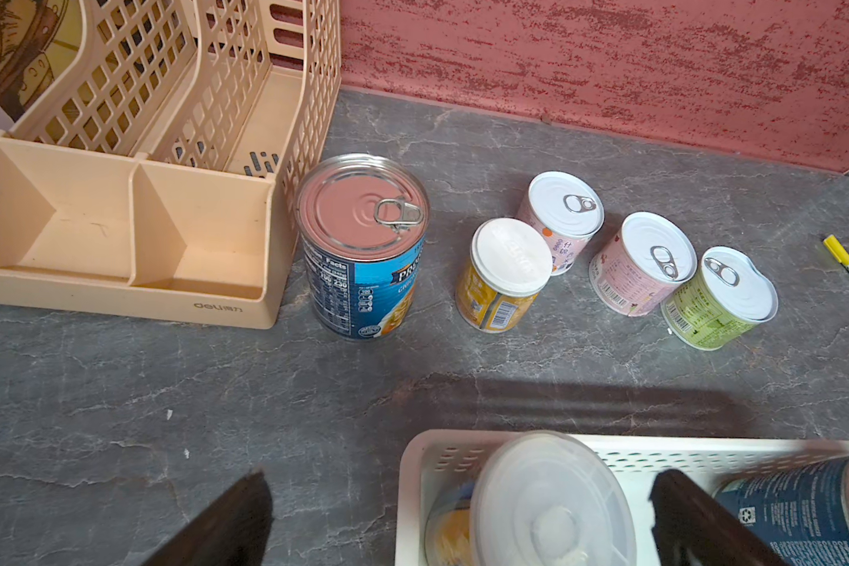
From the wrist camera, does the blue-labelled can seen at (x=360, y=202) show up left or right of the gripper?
The blue-labelled can seen at (x=360, y=202)? left.

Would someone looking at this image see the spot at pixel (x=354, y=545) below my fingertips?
Yes.

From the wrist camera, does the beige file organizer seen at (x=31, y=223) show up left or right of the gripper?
The beige file organizer? left.

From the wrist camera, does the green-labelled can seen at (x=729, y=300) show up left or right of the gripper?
The green-labelled can seen at (x=729, y=300)? right.

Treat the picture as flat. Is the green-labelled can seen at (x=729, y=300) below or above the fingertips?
The green-labelled can seen at (x=729, y=300) appears above the fingertips in the picture.

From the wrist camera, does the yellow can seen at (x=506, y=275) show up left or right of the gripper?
The yellow can seen at (x=506, y=275)? right.

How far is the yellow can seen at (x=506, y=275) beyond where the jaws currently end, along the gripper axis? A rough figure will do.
Looks like 201 millimetres.

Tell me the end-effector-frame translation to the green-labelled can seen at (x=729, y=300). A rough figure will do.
Move the gripper 240 millimetres right, 97 millimetres down and 240 millimetres forward.

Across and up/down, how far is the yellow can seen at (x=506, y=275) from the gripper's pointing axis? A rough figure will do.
The sideways and vertical offset from the gripper's axis to the yellow can seen at (x=506, y=275) is 34 millimetres right and 52 millimetres down.

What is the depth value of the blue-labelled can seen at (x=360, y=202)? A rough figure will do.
Roughly 261 millimetres from the viewpoint.

